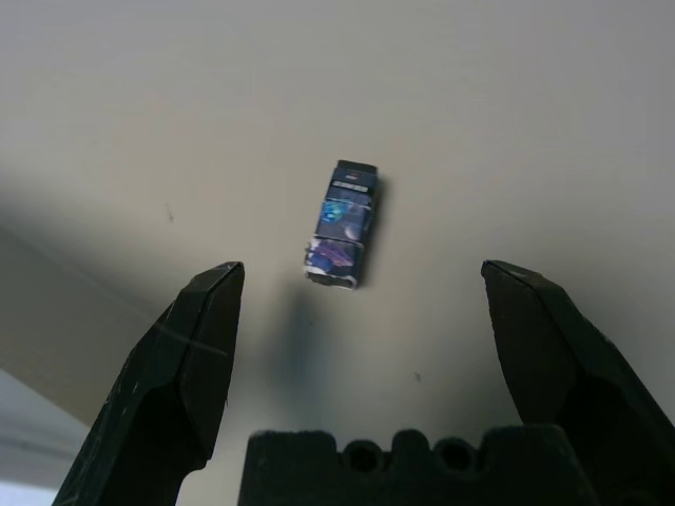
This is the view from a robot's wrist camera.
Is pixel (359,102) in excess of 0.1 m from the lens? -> yes
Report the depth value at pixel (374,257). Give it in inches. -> 6.0 in
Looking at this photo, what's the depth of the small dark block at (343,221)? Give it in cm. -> 14.2 cm
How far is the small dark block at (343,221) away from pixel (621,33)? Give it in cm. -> 14.9 cm
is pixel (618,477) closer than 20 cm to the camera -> yes
